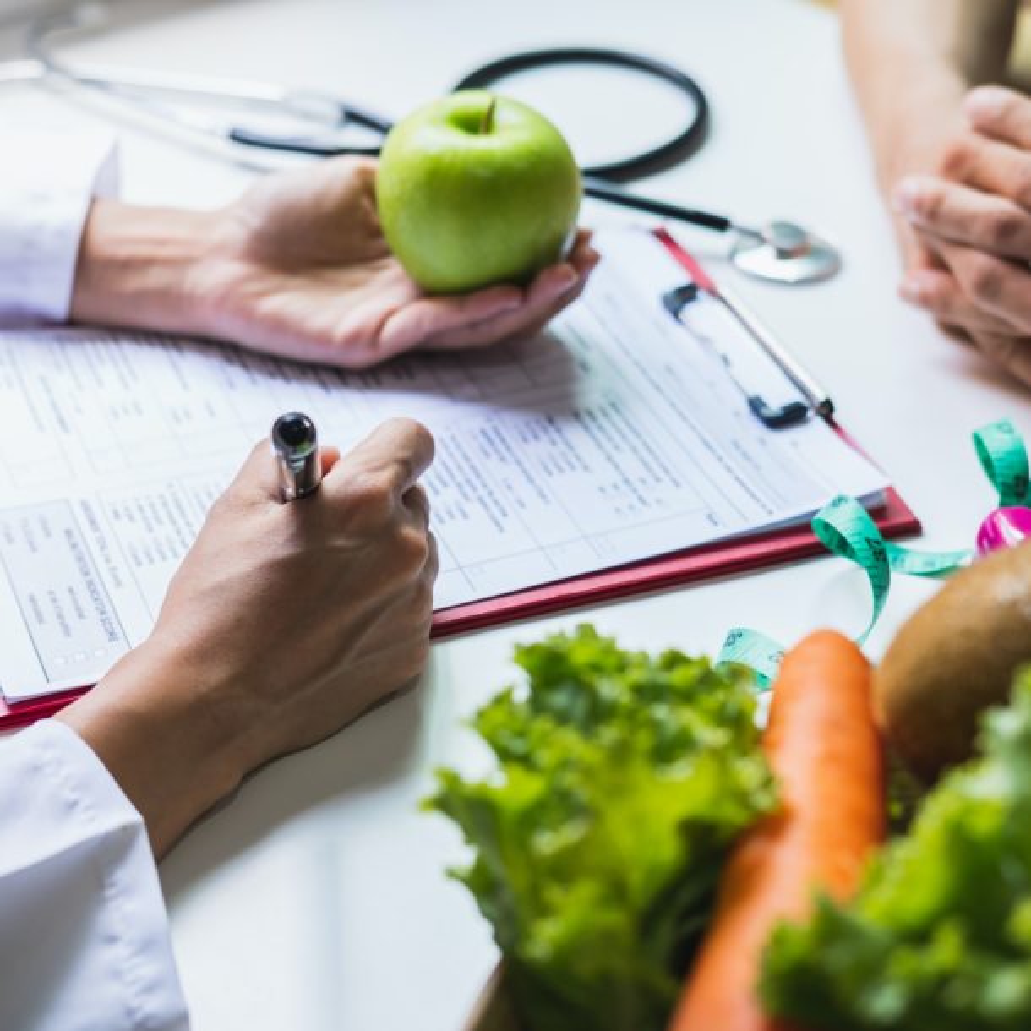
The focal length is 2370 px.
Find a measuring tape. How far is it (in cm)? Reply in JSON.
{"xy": [888, 555], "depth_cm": 88.0}
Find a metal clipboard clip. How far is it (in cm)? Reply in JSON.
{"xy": [759, 367], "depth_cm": 98.6}
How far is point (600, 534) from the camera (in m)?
0.897
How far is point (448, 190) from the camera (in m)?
0.953
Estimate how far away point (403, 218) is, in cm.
97.2
